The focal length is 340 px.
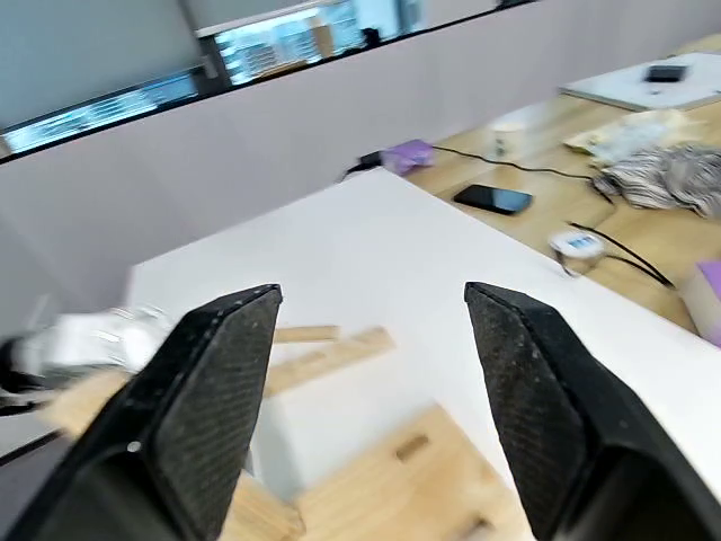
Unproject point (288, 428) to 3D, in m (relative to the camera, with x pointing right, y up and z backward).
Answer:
(-0.095, -0.180, -0.420)

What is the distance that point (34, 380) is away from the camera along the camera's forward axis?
1.029ft

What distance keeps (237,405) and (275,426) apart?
0.395 meters

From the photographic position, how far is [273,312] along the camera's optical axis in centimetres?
9.9

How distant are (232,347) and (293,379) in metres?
0.433

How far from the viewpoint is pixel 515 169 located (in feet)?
2.692

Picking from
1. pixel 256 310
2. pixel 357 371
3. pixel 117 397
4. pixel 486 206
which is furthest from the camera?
pixel 486 206

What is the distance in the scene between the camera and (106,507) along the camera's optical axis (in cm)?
4.9

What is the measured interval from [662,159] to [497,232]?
35.1 cm

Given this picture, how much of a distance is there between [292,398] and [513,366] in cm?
42.6

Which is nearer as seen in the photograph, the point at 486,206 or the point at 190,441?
the point at 190,441

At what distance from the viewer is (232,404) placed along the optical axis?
0.071 metres

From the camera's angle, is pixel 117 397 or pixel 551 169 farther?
pixel 551 169

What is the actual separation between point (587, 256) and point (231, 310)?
597 millimetres

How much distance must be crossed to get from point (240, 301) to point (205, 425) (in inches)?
1.13

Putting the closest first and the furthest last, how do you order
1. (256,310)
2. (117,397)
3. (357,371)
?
(117,397) < (256,310) < (357,371)

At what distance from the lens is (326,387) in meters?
0.458

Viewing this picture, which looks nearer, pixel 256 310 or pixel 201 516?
pixel 201 516

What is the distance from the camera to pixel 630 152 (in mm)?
722

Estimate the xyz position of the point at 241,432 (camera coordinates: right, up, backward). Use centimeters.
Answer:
(-2.8, -3.3, -7.6)

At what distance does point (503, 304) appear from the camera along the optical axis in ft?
0.257

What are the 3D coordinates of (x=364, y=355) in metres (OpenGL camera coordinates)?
(-0.003, -0.104, -0.484)

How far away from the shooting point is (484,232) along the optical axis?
2.115 ft
